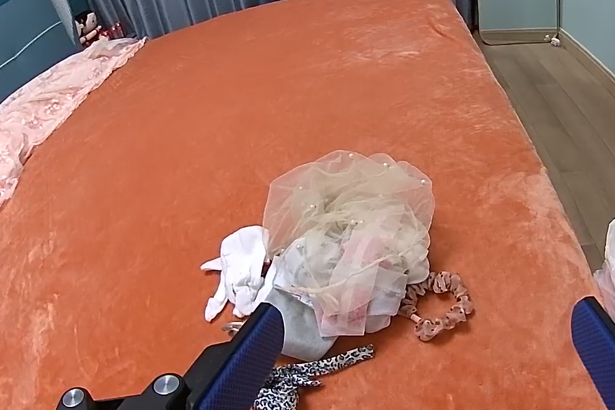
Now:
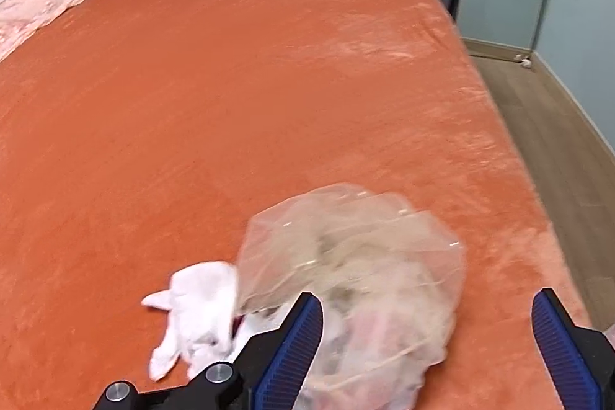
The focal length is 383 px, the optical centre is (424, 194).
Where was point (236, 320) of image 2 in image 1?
[266, 263]
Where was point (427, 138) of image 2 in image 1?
[429, 115]
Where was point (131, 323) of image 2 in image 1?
[193, 285]
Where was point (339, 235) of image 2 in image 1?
[339, 190]
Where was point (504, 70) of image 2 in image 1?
[536, 52]
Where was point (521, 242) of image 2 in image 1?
[510, 184]
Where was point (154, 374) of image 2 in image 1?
[208, 318]
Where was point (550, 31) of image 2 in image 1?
[571, 6]
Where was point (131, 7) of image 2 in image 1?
[173, 59]
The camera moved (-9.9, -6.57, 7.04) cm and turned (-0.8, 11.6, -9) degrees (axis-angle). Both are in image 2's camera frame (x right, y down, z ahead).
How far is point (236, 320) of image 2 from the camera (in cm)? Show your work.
In image 1: (266, 263)
Lens distortion: too large to triangulate
Depth ≈ 27.1 cm
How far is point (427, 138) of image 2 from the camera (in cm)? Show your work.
In image 1: (429, 115)
Lens distortion: small
With the camera's turn undone = (429, 115) rotated by (0.8, -11.6, 9) degrees = (364, 104)
Parallax in x = 364 - 427 = -63 px
Pixels from centre = 364 - 424 = -60 px
Depth = (focal length × move right - pixels from centre × move ahead) / parallax = (383 × (-9.9) - (-60) × 7.04) / (-63) = (-3791.7 - (-422.4)) / (-63) = -3369.3 / (-63) = 53.5 cm
